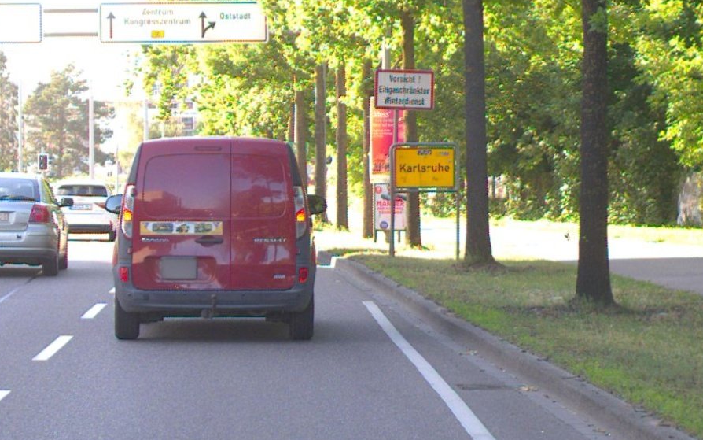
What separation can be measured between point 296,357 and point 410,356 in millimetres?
999

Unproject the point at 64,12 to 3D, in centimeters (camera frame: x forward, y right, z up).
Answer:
(7953, -851, 611)

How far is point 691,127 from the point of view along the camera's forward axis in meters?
76.5

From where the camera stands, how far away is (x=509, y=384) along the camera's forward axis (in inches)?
736

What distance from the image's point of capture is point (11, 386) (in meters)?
18.0

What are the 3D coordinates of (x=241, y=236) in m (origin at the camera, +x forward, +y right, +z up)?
(22.52, -0.92, -0.13)

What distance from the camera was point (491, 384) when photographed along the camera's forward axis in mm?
18748

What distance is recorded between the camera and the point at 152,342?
22.6 m

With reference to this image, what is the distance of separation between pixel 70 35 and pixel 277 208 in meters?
57.3

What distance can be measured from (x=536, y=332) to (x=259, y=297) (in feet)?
7.94

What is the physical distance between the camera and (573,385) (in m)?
17.7

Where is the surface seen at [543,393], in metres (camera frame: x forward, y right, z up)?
(17.95, 1.28, -1.15)

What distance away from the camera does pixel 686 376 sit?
17.2 m

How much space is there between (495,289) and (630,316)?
4.79m

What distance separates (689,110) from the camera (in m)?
79.3

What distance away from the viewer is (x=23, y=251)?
121ft

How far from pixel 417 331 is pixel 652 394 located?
882cm
